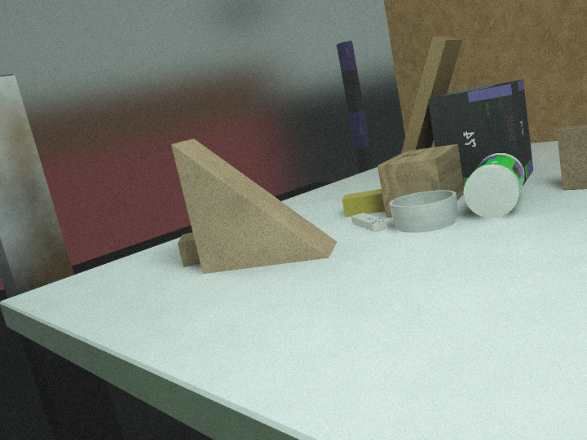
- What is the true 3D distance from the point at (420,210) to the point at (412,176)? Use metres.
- ~0.073 meters.
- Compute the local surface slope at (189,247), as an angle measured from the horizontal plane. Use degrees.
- ~90°.
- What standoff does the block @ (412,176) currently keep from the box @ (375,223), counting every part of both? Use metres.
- ~0.018 meters.
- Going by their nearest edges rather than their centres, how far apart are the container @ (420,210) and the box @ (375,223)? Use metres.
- ~0.007 meters.
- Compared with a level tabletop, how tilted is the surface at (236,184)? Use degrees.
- ~45°.
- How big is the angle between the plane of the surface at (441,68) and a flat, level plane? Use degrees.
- ~67°.
